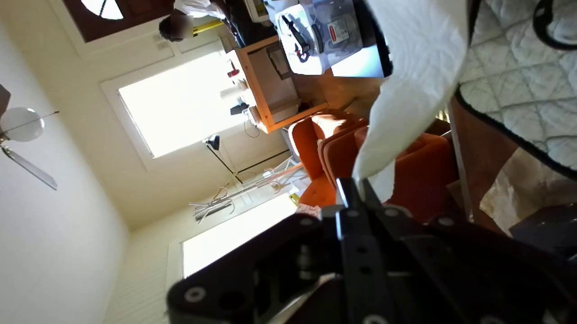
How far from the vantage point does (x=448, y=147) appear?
166.5 cm

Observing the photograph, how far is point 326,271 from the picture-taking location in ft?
0.41

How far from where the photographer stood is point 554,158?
0.27m

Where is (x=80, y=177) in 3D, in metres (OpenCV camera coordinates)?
(-2.324, 0.161, 3.667)

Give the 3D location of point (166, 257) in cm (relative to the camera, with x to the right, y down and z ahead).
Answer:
(-132.0, 100.3, 351.9)

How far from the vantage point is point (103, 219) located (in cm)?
374.4

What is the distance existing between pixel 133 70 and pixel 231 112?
125.1 centimetres

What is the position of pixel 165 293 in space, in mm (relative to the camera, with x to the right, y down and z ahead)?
(-1109, 1161, 2935)

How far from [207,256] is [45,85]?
8.638ft

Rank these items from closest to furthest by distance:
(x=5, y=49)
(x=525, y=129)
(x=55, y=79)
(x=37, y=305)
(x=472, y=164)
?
(x=525, y=129), (x=472, y=164), (x=37, y=305), (x=5, y=49), (x=55, y=79)

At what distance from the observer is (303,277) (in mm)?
123

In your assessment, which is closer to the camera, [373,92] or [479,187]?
[479,187]

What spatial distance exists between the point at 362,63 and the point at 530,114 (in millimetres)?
1599

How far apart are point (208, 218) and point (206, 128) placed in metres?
1.20

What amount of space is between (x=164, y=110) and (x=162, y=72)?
18.56 inches

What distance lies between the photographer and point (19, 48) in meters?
3.52

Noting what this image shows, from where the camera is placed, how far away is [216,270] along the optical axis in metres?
0.09

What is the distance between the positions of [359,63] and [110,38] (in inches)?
127.49

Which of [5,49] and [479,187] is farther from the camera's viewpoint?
[5,49]

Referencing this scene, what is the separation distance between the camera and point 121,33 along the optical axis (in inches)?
149.09

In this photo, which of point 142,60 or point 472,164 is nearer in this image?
point 472,164

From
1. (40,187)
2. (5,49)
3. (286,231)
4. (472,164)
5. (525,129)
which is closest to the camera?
(286,231)

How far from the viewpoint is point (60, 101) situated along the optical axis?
3.77 m
